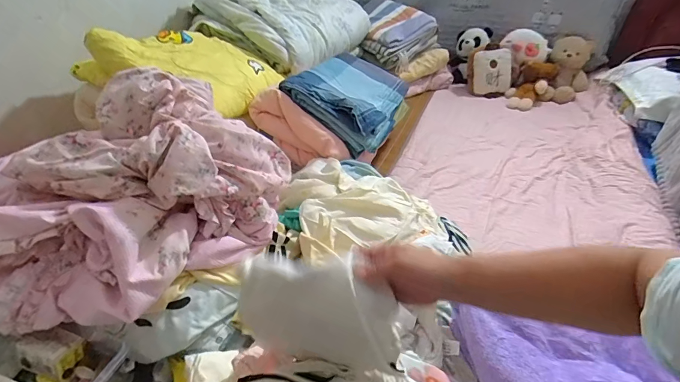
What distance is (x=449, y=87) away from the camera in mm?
1633

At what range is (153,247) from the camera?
0.575m

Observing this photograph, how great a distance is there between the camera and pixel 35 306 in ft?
1.776

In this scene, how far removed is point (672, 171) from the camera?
38.91 inches

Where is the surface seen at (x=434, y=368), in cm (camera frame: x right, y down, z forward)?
(14.0, 26.5, 56.4)

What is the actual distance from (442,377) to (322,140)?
582 mm

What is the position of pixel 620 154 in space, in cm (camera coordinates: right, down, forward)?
(83.3, -10.8, 112.5)

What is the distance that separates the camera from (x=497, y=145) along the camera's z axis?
1.263m

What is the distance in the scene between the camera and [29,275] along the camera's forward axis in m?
0.542

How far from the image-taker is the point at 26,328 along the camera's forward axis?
54.3cm

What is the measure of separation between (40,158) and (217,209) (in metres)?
0.279

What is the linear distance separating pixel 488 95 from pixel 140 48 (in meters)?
1.281

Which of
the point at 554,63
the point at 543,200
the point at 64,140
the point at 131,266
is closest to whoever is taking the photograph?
the point at 131,266

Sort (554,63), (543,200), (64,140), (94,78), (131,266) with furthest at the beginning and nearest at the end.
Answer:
(554,63), (543,200), (94,78), (64,140), (131,266)

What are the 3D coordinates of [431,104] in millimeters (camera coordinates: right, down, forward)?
(344, -325, 1429)

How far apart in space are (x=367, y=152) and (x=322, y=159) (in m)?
0.137

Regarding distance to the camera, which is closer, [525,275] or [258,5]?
[525,275]

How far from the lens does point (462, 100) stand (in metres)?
1.515

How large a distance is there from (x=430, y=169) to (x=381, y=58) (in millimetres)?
566

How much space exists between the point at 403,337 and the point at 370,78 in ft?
2.697

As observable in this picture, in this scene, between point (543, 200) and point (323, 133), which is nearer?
point (323, 133)

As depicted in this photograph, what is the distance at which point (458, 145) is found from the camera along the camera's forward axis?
1.255 metres

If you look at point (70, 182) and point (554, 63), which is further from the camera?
point (554, 63)
